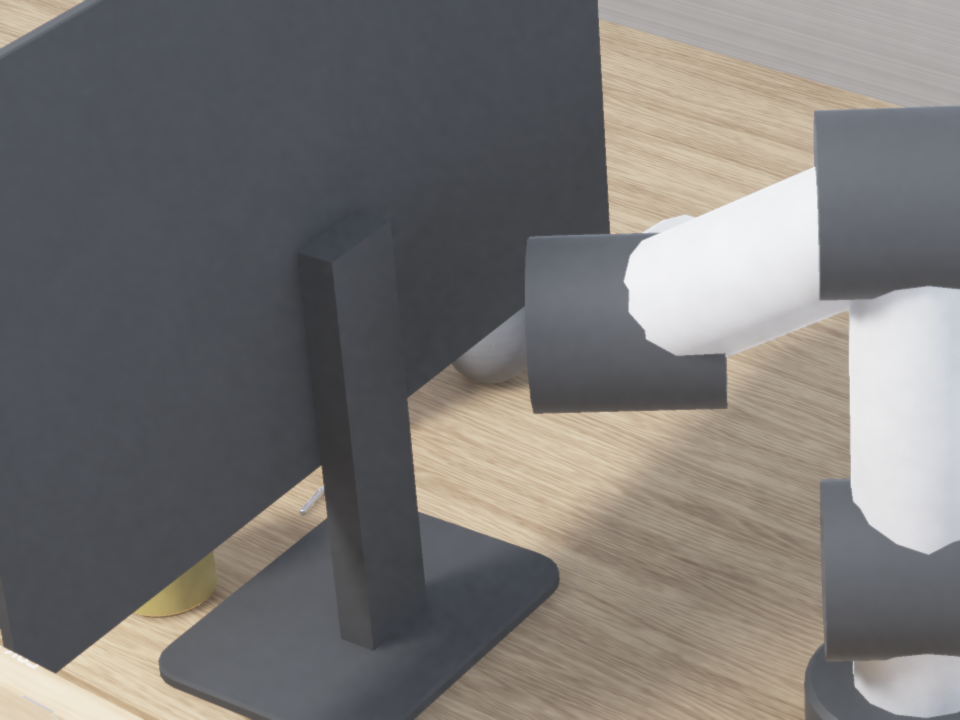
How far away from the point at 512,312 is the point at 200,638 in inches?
11.17

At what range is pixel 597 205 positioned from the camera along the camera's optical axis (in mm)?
2010

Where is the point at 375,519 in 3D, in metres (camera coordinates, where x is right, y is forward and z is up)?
(-0.062, 1.839, -0.095)

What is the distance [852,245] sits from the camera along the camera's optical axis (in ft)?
5.25

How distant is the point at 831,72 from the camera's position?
2.50 meters

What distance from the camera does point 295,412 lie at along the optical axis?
1789mm

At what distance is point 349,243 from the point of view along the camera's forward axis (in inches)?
68.99

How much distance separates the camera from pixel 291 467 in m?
1.80

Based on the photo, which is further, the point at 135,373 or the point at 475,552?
the point at 475,552

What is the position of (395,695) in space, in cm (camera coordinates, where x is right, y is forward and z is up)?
(-5.0, 183.5, -19.9)

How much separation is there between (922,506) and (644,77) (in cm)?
92.5

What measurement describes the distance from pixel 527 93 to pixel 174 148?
33.5 cm

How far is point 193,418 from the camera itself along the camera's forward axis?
1.71 metres

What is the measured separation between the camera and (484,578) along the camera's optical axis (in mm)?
1931

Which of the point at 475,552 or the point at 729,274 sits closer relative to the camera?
the point at 729,274

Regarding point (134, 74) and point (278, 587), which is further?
point (278, 587)

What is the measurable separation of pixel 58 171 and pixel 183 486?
0.23 m

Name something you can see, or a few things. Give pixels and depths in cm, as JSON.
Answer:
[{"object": "monitor", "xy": [272, 321], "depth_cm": 174.8}]
